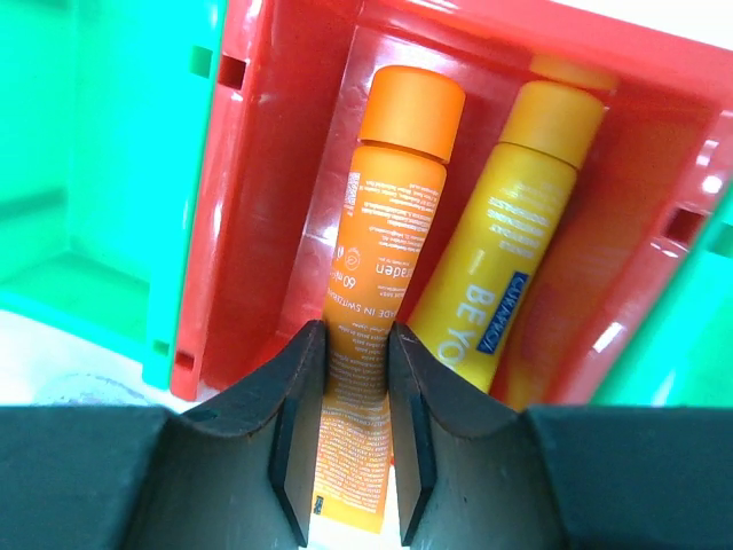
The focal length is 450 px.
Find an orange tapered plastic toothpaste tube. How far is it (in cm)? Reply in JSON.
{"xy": [414, 111], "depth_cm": 11.8}
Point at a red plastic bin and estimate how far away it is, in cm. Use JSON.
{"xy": [645, 195], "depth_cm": 11.9}
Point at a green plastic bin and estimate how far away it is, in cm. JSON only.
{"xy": [108, 79], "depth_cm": 19.4}
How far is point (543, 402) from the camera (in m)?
0.139
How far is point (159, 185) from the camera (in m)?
0.206
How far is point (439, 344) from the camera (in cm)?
15.8
